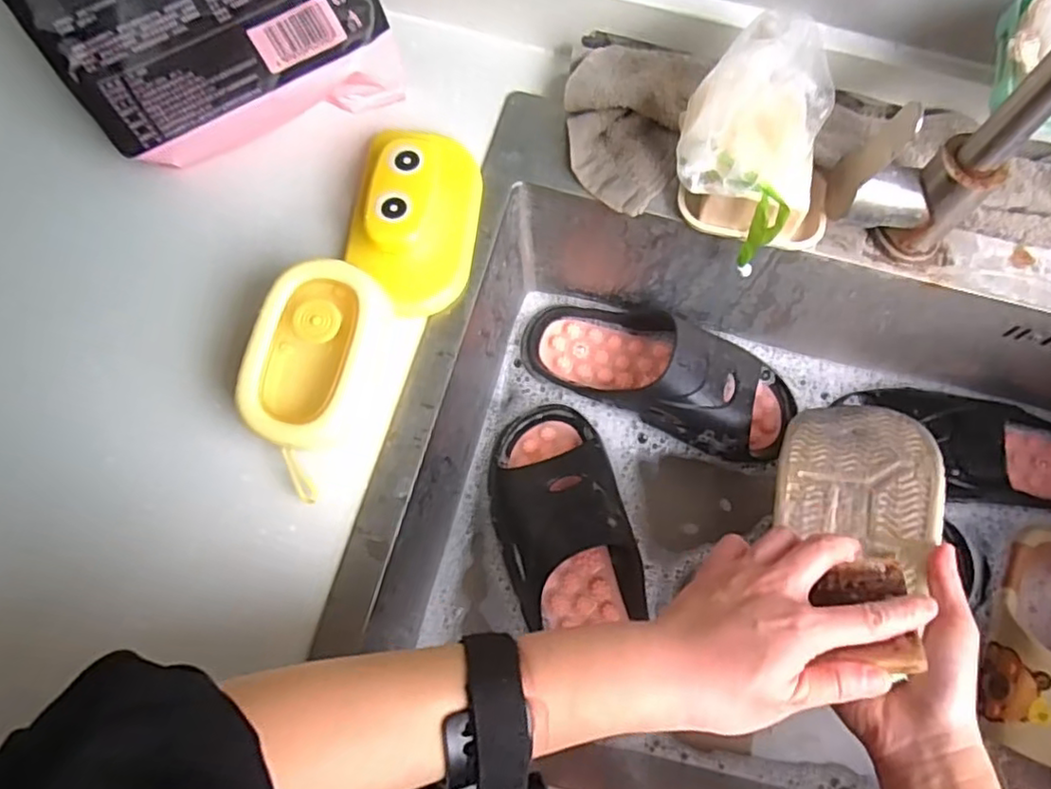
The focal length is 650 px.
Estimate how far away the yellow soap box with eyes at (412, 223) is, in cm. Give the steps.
Edges: (412, 130), (412, 318)
True size across the line of sight ≈ 11.9 cm
Size in the image = 318 - 130 = 188 px
Distance from the camera = focal length × true size / size in the image = 650 × 11.9 / 188 = 41.1 cm
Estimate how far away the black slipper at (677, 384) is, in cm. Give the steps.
Edges: (539, 315), (786, 427)
True size across the line of sight ≈ 22.8 cm
Size in the image = √((786 - 539)² + (427 - 315)²) = 271 px
Distance from the camera = focal length × true size / size in the image = 650 × 22.8 / 271 = 54.7 cm
